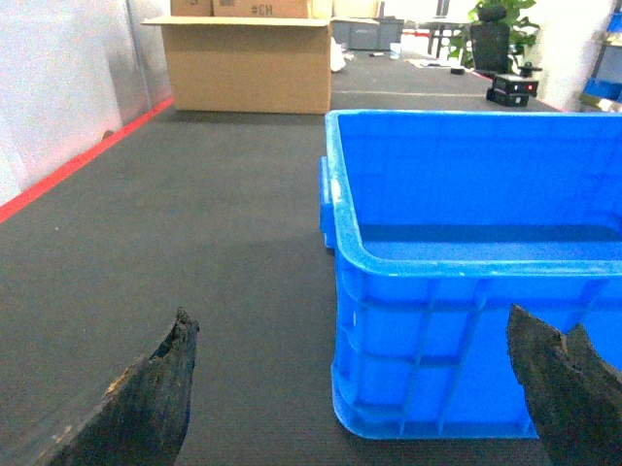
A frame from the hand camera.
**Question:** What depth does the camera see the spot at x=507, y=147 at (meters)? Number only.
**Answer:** 0.490

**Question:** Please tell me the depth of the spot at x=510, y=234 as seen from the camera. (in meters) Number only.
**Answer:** 0.537

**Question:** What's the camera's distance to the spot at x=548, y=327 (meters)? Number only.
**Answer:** 0.089

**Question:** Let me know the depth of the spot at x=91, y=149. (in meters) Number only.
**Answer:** 0.891

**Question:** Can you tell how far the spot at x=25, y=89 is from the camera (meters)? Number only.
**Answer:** 0.712

